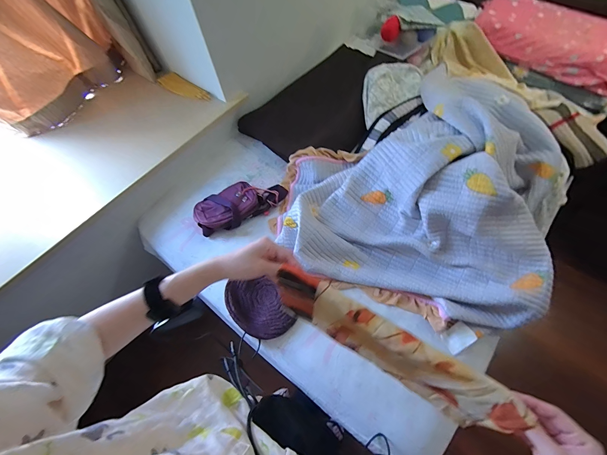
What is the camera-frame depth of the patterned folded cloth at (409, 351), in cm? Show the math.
Opposite edges: (277, 282), (529, 429)
Real size parallel to the image plane ≈ 42.5 cm
Size in the image = √((529 − 277)² + (429 − 282)²) = 292 px
Focal length ≈ 280 px
Distance = focal length × real size / size in the image = 280 × 42.5 / 292 = 40.8 cm
